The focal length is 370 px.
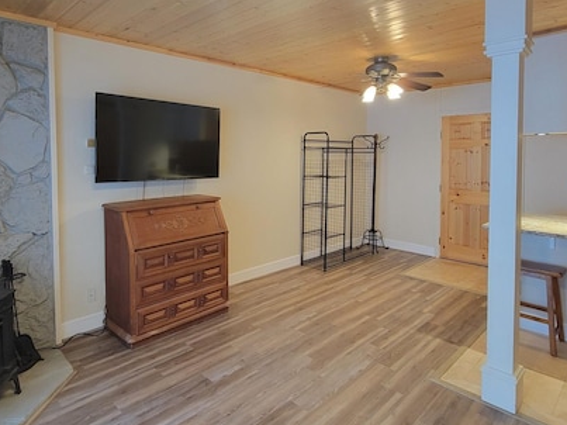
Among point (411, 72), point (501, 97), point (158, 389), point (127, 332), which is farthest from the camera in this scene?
point (411, 72)

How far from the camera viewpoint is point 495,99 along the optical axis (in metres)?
2.18

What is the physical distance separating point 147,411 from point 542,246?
11.0 feet

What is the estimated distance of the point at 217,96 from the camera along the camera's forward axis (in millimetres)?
3873

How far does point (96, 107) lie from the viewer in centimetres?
287

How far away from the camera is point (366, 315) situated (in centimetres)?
370

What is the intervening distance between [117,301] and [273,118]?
106 inches

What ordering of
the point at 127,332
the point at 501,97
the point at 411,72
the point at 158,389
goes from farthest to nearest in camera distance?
1. the point at 411,72
2. the point at 127,332
3. the point at 158,389
4. the point at 501,97

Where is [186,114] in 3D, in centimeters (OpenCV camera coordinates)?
(-95, -97, 344)

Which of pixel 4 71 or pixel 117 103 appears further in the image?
pixel 117 103

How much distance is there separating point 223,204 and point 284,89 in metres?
1.73

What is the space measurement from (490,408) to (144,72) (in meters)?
3.64

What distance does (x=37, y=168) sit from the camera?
2730 millimetres

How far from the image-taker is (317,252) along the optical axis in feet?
18.2

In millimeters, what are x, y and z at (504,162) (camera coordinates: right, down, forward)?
(1280, -311, 2192)

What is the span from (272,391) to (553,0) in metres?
3.17

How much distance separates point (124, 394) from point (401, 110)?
5184 millimetres

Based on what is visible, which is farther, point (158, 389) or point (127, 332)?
point (127, 332)

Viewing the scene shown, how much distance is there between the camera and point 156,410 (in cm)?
235

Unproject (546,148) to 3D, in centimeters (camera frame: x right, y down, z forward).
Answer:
(257, -66, 369)

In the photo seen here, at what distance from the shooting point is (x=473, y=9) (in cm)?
245

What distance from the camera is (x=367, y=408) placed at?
244cm

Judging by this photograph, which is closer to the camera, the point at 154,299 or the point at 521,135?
the point at 521,135
